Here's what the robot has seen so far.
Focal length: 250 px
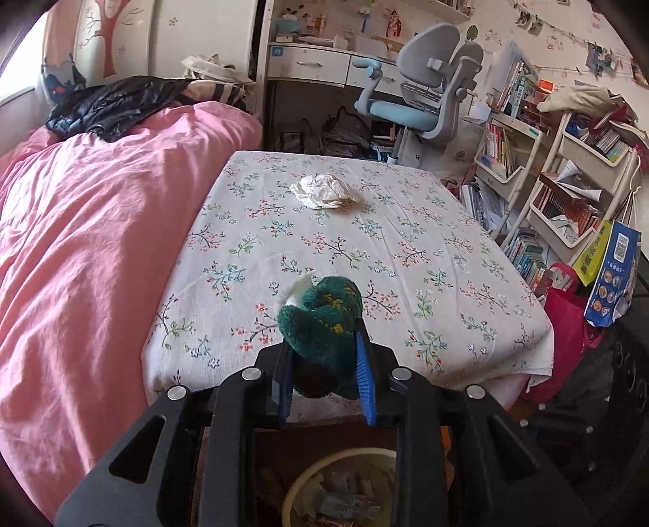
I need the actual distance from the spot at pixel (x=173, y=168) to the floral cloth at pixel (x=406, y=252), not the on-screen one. 38.5 cm
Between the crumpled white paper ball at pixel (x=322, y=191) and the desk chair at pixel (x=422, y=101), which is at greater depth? the desk chair
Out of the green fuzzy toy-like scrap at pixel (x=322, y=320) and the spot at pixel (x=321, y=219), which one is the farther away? the spot at pixel (x=321, y=219)
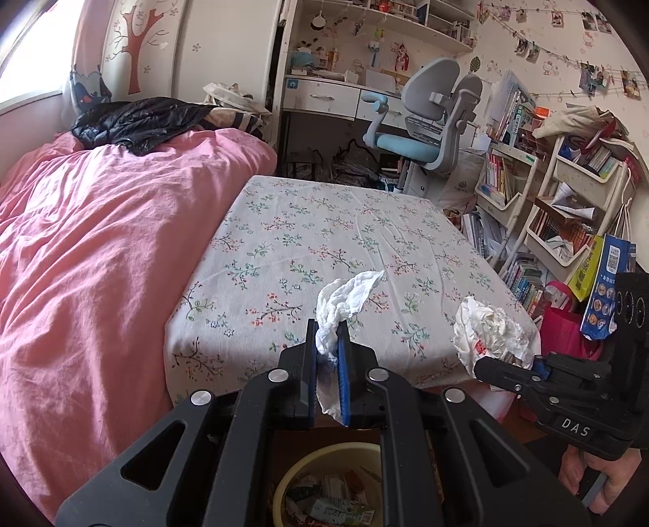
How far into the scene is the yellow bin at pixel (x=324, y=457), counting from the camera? 28.8 cm
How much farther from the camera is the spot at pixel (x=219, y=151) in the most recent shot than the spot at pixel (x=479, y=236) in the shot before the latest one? 22.2 cm
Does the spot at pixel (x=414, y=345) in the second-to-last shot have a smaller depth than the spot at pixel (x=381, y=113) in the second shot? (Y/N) Y
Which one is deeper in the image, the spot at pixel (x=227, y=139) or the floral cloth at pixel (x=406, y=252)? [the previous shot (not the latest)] the spot at pixel (x=227, y=139)
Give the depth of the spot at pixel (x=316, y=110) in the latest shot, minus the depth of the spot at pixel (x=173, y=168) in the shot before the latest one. 87.3 cm
